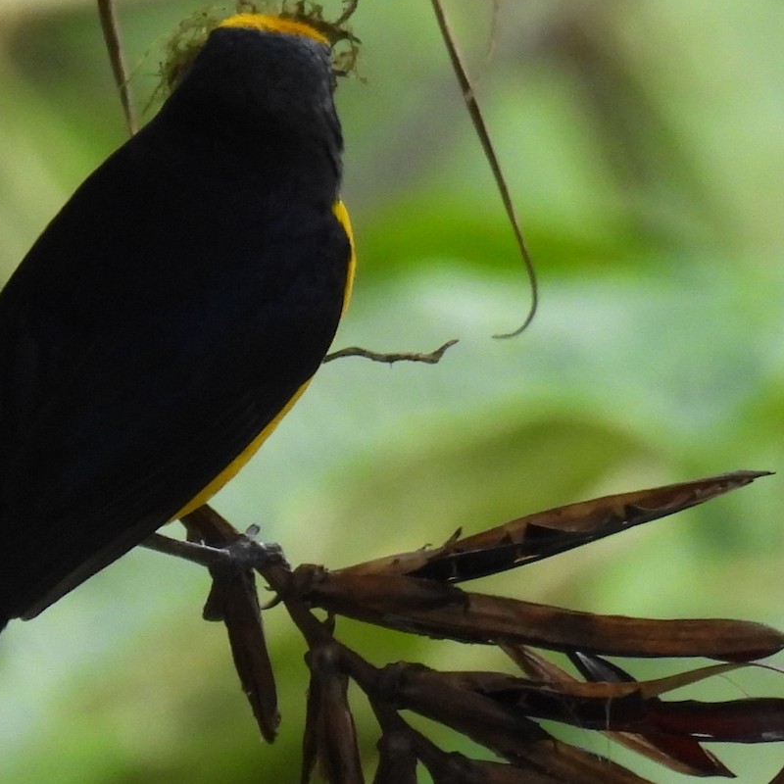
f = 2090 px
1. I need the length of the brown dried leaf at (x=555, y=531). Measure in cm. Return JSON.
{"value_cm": 5.6}
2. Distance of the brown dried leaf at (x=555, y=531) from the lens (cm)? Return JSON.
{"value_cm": 26.5}
